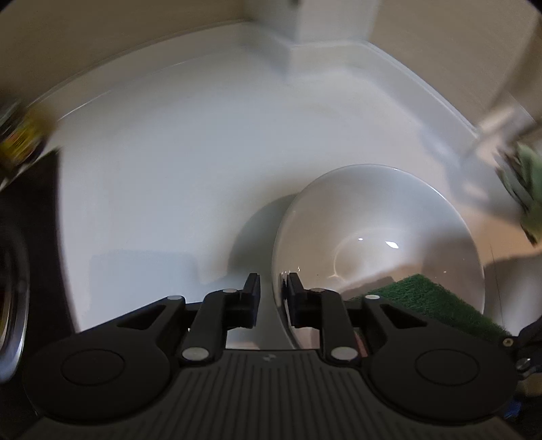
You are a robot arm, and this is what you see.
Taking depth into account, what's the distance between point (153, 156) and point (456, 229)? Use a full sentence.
The distance separating point (153, 156) and point (456, 229) is roughly 30.1 centimetres.
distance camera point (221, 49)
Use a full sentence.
The distance from the camera to point (221, 49) comes out to 35.8 centimetres.
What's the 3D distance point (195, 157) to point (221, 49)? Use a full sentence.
From point (195, 157) to point (221, 49) it is 24.5 centimetres.
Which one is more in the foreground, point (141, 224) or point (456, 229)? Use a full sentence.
Between point (141, 224) and point (456, 229), the one more in the foreground is point (456, 229).
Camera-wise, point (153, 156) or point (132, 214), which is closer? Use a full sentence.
From the camera's viewpoint, the closer of point (153, 156) and point (132, 214) is point (132, 214).
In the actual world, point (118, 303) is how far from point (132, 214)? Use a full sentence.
The distance separating point (118, 303) and point (132, 214) is roughly 8.6 centimetres.
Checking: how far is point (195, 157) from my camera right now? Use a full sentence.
Seen from the camera, point (195, 157) lies at a depth of 25.8 centimetres.
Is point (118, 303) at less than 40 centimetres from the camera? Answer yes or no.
Yes.
